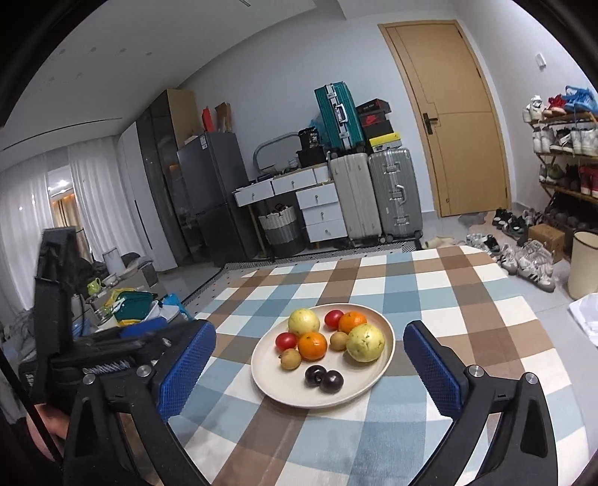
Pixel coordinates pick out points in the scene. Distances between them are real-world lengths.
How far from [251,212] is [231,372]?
2.218 m

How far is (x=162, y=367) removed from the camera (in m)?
0.066

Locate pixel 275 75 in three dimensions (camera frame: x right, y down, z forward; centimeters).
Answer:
(-40.7, -216.7, 205.1)

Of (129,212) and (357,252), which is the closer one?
(357,252)

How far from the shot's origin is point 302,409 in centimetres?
22.9

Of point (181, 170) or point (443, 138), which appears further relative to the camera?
point (181, 170)

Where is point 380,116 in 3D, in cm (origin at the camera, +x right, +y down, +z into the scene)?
(65.6, -131.8, 176.1)

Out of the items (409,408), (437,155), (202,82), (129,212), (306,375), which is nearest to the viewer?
(409,408)

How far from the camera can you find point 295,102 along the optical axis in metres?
2.150

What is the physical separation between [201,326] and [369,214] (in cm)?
194.3

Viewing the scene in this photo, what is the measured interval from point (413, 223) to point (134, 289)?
2.006m

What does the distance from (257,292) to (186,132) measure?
2.969 metres

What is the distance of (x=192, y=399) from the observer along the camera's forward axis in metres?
0.265

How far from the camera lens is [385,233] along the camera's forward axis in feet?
6.259

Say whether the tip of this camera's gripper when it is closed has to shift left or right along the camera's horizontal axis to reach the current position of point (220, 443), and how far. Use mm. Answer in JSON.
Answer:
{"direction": "left", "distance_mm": 108}

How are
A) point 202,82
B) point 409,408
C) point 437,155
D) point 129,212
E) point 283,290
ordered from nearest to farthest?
1. point 409,408
2. point 283,290
3. point 437,155
4. point 202,82
5. point 129,212

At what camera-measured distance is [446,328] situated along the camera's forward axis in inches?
11.06

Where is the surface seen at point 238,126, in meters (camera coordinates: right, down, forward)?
(-0.904, -1.663, 2.446)

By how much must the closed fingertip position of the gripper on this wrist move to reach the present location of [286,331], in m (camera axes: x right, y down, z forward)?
(-0.039, 0.082, 0.232)

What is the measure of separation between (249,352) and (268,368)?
0.071 metres

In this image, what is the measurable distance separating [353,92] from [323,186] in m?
1.170

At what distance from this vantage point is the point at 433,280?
1.318ft

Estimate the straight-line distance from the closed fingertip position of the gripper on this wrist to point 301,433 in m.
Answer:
0.169

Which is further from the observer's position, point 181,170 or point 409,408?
point 181,170

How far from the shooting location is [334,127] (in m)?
1.873

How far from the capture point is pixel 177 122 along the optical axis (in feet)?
7.446

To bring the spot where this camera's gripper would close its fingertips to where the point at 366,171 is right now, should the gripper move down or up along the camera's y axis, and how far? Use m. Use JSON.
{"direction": "up", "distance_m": 0.763}
